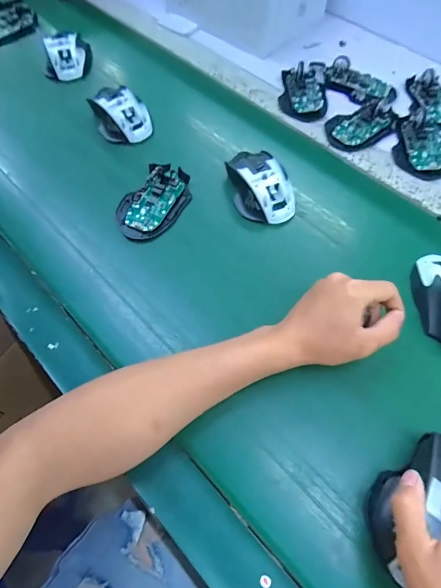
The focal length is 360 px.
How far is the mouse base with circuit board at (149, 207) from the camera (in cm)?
45.4
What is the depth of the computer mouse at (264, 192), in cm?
45.6
